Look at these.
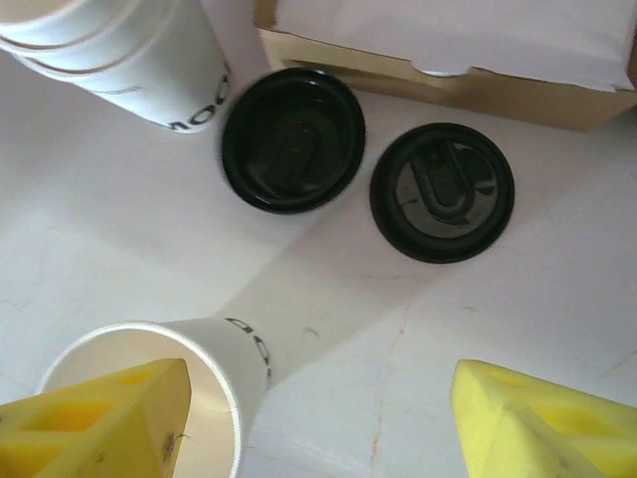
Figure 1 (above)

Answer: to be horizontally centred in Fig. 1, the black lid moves left.
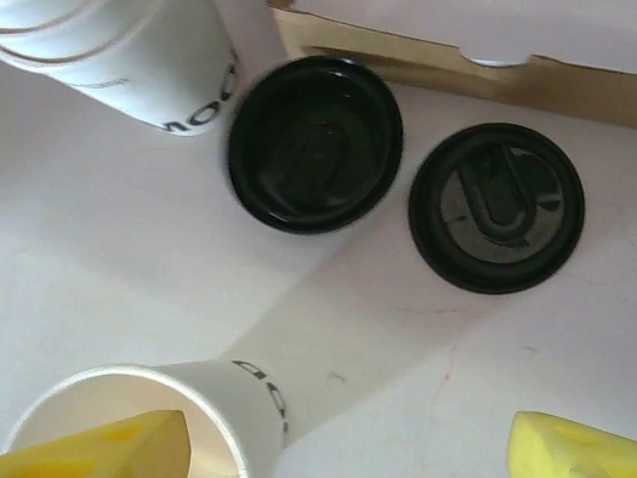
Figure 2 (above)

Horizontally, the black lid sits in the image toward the right.
